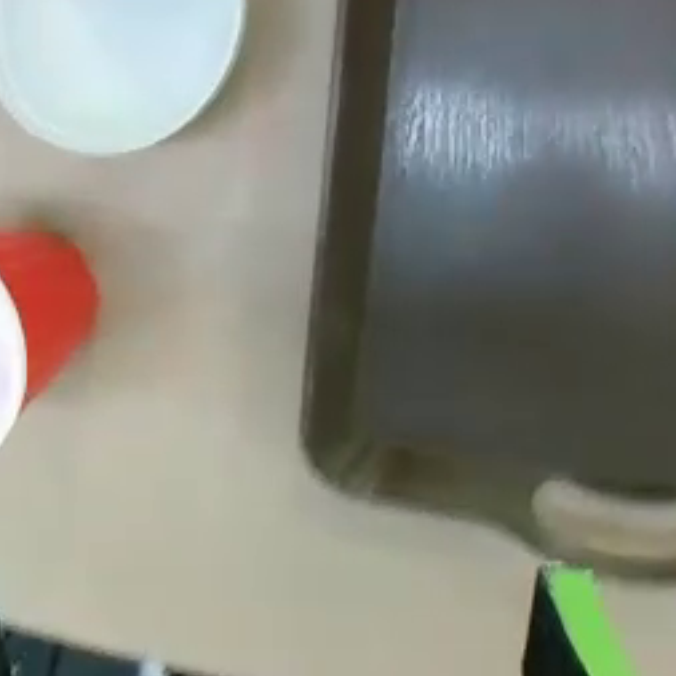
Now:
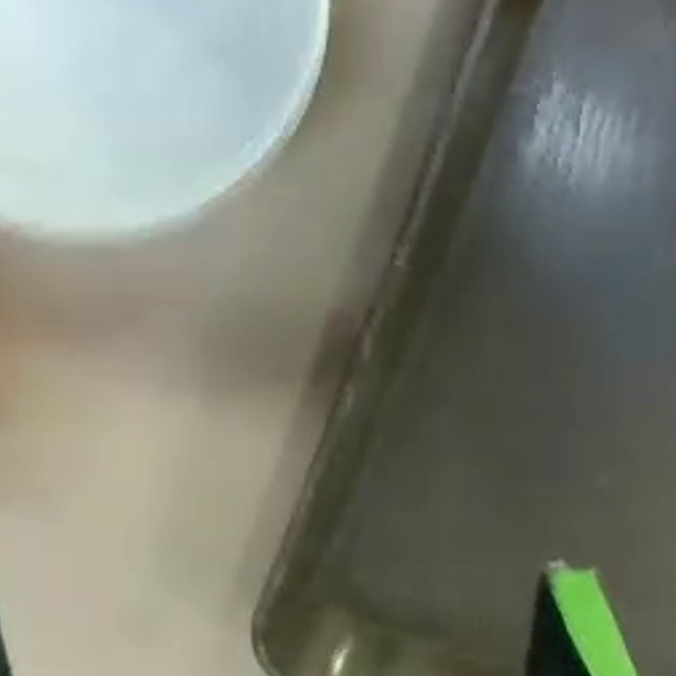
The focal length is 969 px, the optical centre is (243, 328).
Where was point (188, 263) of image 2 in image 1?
[220, 186]
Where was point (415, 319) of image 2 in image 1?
[371, 189]
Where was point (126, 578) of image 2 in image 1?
[222, 433]
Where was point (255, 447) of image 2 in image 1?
[290, 310]
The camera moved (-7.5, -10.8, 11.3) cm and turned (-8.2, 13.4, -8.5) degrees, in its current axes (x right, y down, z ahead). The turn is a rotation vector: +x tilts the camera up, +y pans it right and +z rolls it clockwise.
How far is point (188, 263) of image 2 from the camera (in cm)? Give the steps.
In image 1: (220, 186)
Lens distortion: small
With the camera's turn undone = (220, 186) rotated by (8.2, -13.4, 8.5) degrees = (17, 14)
Disparity in y = 14 − 263 = -249 px
Pixels from centre = 14 − 328 = -314 px
Depth = (focal length × move down − pixels from centre × move ahead) ÷ disparity = (969 × (-10.8) − (-314) × 11.3) ÷ (-249) = (-10465.2 − (-3548.2)) ÷ (-249) = -6917 ÷ (-249) = 27.8 cm
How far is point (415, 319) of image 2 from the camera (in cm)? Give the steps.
In image 1: (371, 189)
Lens distortion: small
With the camera's turn undone = (371, 189) rotated by (8.2, -13.4, 8.5) degrees = (174, 49)
Disparity in y = 49 − 319 = -270 px
Pixels from centre = 49 − 328 = -279 px
Depth = (focal length × move down − pixels from centre × move ahead) ÷ disparity = (969 × (-10.8) − (-279) × 11.3) ÷ (-270) = (-10465.2 − (-3152.7)) ÷ (-270) = -7312.5 ÷ (-270) = 27.1 cm
